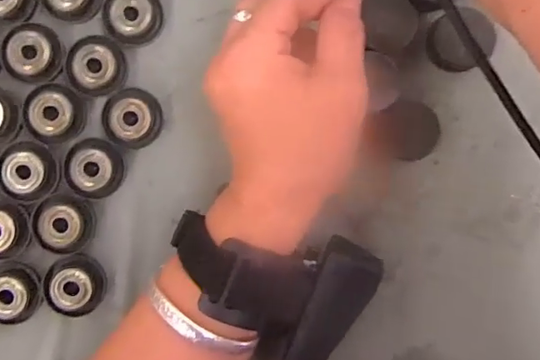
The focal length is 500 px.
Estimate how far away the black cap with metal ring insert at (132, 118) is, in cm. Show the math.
Edges: (101, 118), (163, 118)
Physical size: about 3.3 cm
Size in pixels = 163 - 101 = 62 px
Depth = focal length * physical size / size in pixels = 500 * 3.3 / 62 = 26.6 cm
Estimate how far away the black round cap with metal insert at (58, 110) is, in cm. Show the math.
Edges: (23, 114), (85, 114)
Physical size: about 3.4 cm
Size in pixels = 85 - 23 = 62 px
Depth = focal length * physical size / size in pixels = 500 * 3.4 / 62 = 27.4 cm
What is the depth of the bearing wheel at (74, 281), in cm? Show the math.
Edges: (43, 285), (106, 285)
Physical size: about 3.4 cm
Size in pixels = 106 - 43 = 63 px
Depth = focal length * physical size / size in pixels = 500 * 3.4 / 63 = 27.0 cm
